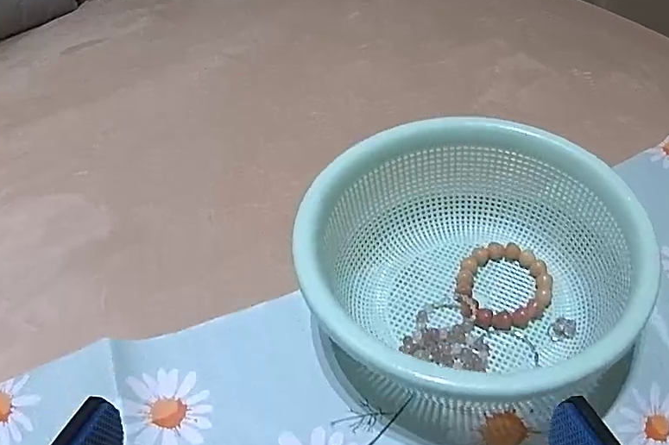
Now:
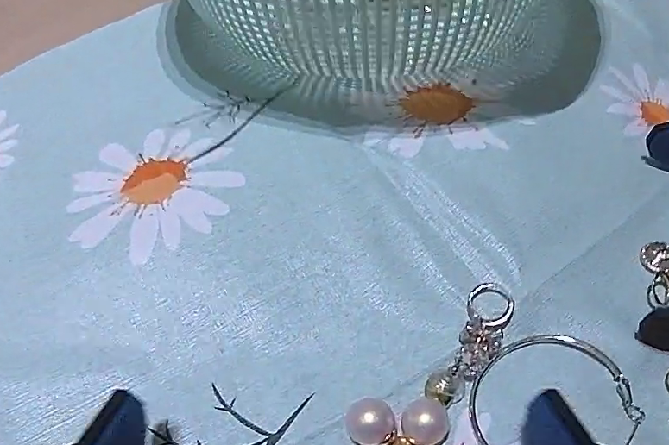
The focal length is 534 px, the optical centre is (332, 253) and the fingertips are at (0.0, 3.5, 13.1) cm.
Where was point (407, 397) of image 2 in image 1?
out of view
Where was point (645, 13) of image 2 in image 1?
out of view
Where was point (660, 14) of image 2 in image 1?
out of view
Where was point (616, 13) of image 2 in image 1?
[653, 330]
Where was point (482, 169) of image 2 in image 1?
out of view
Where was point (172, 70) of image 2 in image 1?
[325, 366]
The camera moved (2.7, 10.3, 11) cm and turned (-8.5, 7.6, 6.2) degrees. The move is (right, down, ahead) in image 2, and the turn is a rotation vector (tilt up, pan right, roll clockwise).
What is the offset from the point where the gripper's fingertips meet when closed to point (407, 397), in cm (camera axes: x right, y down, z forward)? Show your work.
Match in image 1: out of view, so can't triangulate
Depth by eye ≈ 12.7 cm
Right of the camera ≈ 1.8 cm
Down from the camera ≈ 3.6 cm
From the fingertips = (right, down, depth) - fingertips = (1.8, 3.6, 12.7) - (0.0, 3.5, 13.1) = (1.8, 0.1, -0.4) cm
Is that point where the fingertips would close? yes
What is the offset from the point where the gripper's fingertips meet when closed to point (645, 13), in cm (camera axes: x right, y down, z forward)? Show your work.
Match in image 1: out of view, so can't triangulate
Depth by eye ≈ 22.4 cm
Right of the camera ≈ 16.4 cm
Down from the camera ≈ -12.6 cm
From the fingertips = (right, down, depth) - fingertips = (16.4, -12.6, 22.4) - (0.0, 3.5, 13.1) = (16.4, -16.1, 9.3) cm
Is that point where the fingertips would close? no
